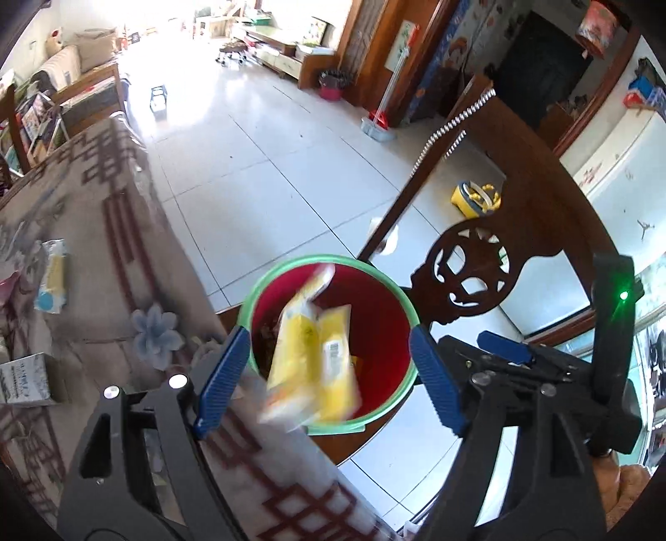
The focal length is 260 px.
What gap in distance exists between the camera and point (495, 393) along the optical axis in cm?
6.1

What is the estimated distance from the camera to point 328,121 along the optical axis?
176.4cm

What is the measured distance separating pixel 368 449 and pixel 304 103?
2.329 m

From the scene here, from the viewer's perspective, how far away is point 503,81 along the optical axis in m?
2.091

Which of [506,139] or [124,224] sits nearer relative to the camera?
[124,224]

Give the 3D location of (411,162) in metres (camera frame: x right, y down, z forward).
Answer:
(0.596, -0.732, 1.744)

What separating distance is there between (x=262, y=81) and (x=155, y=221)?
95.58 inches

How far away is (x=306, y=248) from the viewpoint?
117.0 centimetres

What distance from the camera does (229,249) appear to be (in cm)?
106.3

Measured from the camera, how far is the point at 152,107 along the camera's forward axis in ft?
4.800

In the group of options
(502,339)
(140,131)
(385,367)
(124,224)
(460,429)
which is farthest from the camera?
(140,131)

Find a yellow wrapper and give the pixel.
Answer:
(312, 354)

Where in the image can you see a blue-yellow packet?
(52, 276)

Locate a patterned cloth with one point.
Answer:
[104, 249]

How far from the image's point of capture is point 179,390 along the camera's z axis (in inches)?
2.50

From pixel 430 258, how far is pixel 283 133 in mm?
1496

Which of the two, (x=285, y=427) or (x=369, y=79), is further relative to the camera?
(x=369, y=79)

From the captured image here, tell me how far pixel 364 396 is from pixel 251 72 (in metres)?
2.904

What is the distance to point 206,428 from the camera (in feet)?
0.198

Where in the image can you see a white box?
(25,379)

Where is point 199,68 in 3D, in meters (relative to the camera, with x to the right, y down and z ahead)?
(-1.463, -2.132, 1.948)
